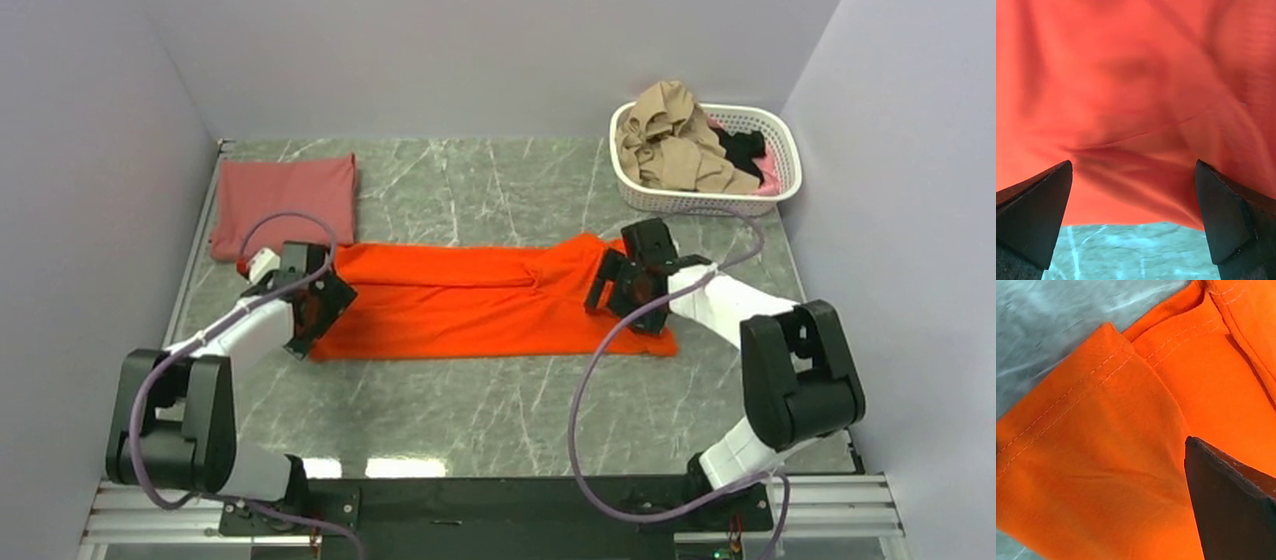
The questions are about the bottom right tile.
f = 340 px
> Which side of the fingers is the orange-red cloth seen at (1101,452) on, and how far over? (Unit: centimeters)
0.7 cm to the right, approximately.
